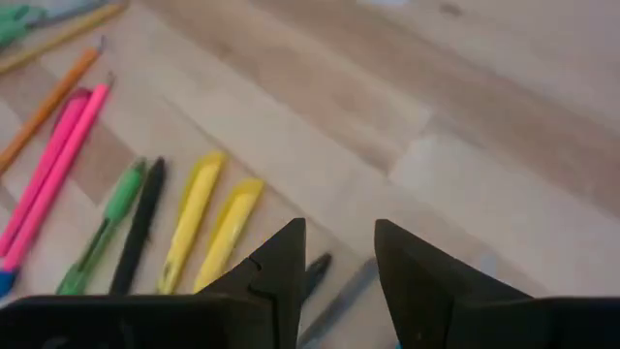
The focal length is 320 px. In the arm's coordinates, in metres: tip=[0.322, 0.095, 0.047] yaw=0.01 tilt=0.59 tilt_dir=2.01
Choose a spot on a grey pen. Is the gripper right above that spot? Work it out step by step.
Grey pen: at (308, 334)
Spot straight below the gripper: (363, 231)
Offset right in the picture ≈ -0.029 m
Offset up in the picture ≈ -0.053 m
Picture right, in the arm's axes = (cos(yaw), sin(yaw)) = (cos(0.01), sin(0.01)) = (1.000, 0.010)
Picture up, in the arm's axes = (-sin(yaw), cos(yaw)) = (-0.010, 1.000)
Move = offset right × picture right + offset up × picture up = -0.029 × (1.000, 0.010) + (-0.053) × (-0.010, 1.000) = (-0.028, -0.053) m
Goal = tip + move = (0.322, 0.095) + (-0.028, -0.053) = (0.294, 0.042) m
Distance to move = √((-0.028)² + (-0.053)²) = 0.060 m
Lined up (within 0.02 m)? 0.060 ≥ 0.02, so no
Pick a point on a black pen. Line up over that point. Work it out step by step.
Black pen: at (156, 177)
Spot straight below the gripper: (363, 231)
Offset right in the picture ≈ -0.132 m
Offset up in the picture ≈ 0.034 m
Picture right, in the arm's axes = (cos(yaw), sin(yaw)) = (cos(0.01), sin(0.01)) = (1.000, 0.010)
Picture up, in the arm's axes = (-sin(yaw), cos(yaw)) = (-0.010, 1.000)
Move = offset right × picture right + offset up × picture up = -0.132 × (1.000, 0.010) + 0.034 × (-0.010, 1.000) = (-0.132, 0.033) m
Goal = tip + move = (0.322, 0.095) + (-0.132, 0.033) = (0.190, 0.128) m
Distance to move = √((-0.132)² + 0.033²) = 0.136 m
Lined up before the move (within 0.02 m)? 0.136 ≥ 0.02, so no
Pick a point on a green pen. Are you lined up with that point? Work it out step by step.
Green pen: at (72, 286)
Spot straight below the gripper: (363, 231)
Offset right in the picture ≈ -0.190 m
Offset up in the picture ≈ -0.036 m
Picture right, in the arm's axes = (cos(yaw), sin(yaw)) = (cos(0.01), sin(0.01)) = (1.000, 0.010)
Picture up, in the arm's axes = (-sin(yaw), cos(yaw)) = (-0.010, 1.000)
Move = offset right × picture right + offset up × picture up = -0.190 × (1.000, 0.010) + (-0.036) × (-0.010, 1.000) = (-0.190, -0.038) m
Goal = tip + move = (0.322, 0.095) + (-0.190, -0.038) = (0.132, 0.057) m
Distance to move = √((-0.190)² + (-0.038)²) = 0.194 m
Lined up (within 0.02 m)? 0.194 ≥ 0.02, so no
